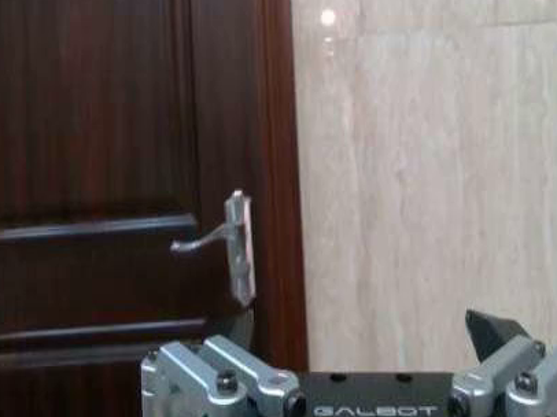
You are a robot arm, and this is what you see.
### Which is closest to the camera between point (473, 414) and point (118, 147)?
Point (473, 414) is the nearer one.

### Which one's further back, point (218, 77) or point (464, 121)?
Point (218, 77), by depth.

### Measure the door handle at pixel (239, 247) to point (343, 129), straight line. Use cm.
Roughly 25 centimeters.

